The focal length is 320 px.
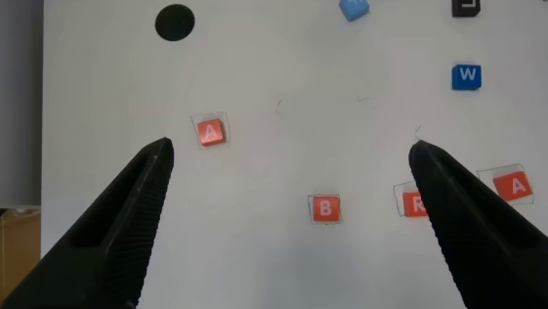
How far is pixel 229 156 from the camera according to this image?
0.418m

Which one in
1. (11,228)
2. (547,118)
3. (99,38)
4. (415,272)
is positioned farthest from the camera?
(11,228)

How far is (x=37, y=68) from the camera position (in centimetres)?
48.2

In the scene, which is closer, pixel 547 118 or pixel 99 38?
pixel 547 118

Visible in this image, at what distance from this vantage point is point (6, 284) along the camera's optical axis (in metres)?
1.060

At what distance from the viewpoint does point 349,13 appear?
435 millimetres

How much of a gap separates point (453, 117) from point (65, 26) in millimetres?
567

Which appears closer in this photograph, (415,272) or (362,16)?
(415,272)

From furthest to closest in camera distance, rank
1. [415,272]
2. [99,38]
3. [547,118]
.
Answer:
[99,38] > [547,118] > [415,272]

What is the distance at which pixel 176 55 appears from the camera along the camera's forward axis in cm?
44.7

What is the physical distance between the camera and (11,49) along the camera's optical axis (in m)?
0.442

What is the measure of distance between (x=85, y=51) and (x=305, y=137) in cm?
34.4

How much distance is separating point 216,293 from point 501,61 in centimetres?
48.2

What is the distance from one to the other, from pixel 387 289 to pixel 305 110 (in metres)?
0.247

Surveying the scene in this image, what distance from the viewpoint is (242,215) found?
15.89 inches

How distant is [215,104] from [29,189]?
11.76 inches

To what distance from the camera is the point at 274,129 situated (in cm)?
42.3

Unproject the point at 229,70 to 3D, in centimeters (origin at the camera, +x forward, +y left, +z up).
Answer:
(43.9, 6.3, 11.6)

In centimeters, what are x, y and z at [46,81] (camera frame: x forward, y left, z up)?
(45.0, 33.3, 10.7)

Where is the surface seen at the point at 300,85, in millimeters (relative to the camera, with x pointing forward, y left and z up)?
(432, -35, 93)

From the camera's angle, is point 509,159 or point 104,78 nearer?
point 509,159

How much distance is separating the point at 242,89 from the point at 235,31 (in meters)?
0.087

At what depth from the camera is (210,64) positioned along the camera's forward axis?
0.442 meters
